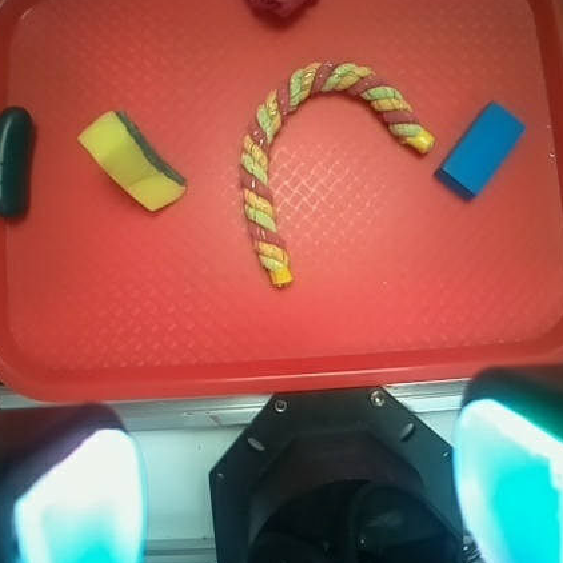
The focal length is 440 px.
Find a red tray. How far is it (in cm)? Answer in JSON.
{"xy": [298, 338], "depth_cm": 28.0}
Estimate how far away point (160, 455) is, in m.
0.277
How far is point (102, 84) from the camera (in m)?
0.289
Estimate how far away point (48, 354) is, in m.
0.278
